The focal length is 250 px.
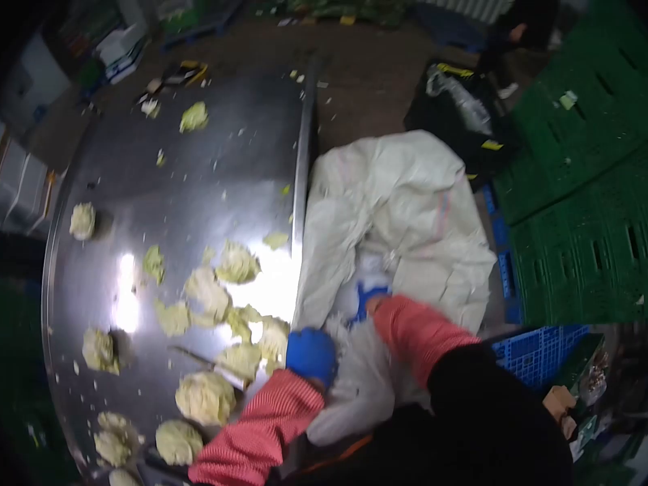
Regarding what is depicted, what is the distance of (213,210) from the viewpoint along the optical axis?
1.751 ft

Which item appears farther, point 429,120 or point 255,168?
point 429,120

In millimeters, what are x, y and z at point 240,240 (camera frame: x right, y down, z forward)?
(-178, -5, 512)

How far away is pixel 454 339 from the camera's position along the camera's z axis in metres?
0.302

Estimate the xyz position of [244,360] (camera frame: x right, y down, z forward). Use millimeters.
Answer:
(-157, 221, 421)

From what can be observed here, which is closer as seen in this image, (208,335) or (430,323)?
(430,323)

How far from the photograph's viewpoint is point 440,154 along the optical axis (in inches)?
17.22

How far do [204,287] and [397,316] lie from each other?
0.396m

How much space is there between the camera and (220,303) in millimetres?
473

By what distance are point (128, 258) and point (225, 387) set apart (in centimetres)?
43.2

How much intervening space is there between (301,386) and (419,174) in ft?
1.360

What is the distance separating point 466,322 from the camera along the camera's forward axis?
0.444 metres

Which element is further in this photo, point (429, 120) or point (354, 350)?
point (429, 120)

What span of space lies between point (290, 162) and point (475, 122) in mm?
952

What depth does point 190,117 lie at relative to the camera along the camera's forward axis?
61.3 centimetres

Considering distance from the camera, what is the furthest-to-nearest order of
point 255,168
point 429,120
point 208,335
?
point 429,120, point 255,168, point 208,335

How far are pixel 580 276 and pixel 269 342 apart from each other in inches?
44.20

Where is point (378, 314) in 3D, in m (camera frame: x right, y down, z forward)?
(0.104, 0.139, 0.459)

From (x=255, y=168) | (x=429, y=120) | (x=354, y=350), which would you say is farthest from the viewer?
(x=429, y=120)

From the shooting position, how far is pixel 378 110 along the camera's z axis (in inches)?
60.34

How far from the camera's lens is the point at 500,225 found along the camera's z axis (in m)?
1.142

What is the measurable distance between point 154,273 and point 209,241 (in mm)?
168

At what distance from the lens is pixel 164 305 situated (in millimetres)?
472
